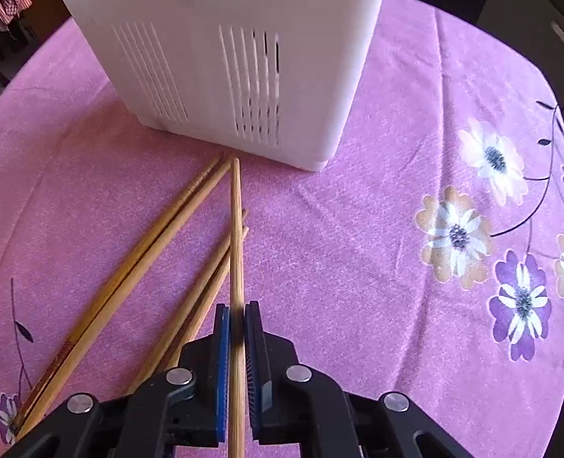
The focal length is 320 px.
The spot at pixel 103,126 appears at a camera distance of 19.7 cm.
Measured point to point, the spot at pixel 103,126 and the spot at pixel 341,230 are 18.2 cm apart.
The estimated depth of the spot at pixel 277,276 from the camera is 16.6 cm.
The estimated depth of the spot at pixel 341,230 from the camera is 17.6 cm.
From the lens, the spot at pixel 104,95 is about 20.8 cm away.
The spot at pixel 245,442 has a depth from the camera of 13.5 cm.
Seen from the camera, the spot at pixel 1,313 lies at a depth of 14.6 cm.
